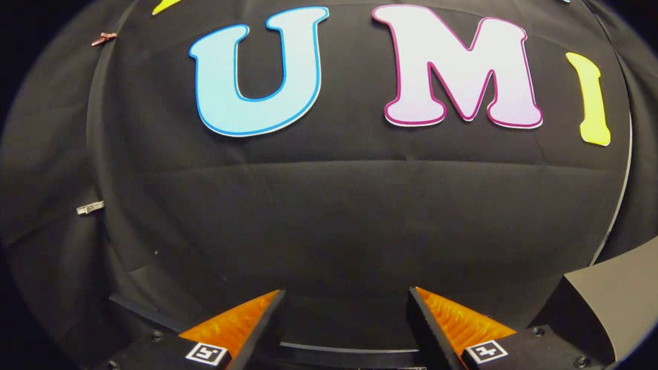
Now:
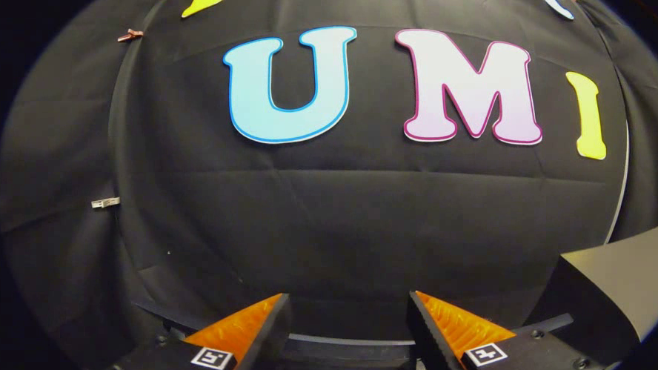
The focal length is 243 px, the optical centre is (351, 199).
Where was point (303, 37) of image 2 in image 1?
[270, 21]
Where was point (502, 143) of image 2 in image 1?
[498, 127]
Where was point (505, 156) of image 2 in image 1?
[502, 141]
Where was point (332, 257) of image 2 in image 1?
[314, 255]
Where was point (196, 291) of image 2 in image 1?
[186, 290]
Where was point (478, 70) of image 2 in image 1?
[468, 46]
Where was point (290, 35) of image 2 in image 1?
[256, 20]
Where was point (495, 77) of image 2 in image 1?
[488, 54]
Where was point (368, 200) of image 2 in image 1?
[349, 194]
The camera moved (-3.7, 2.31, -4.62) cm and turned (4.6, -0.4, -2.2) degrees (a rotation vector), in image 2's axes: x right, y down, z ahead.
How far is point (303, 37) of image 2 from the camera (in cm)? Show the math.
Match in image 1: (270, 21)
Lens distortion: too large to triangulate
Depth ≈ 42.1 cm
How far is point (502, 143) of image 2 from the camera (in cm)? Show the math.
Match in image 1: (498, 127)
Lens distortion: too large to triangulate
Depth ≈ 45.8 cm
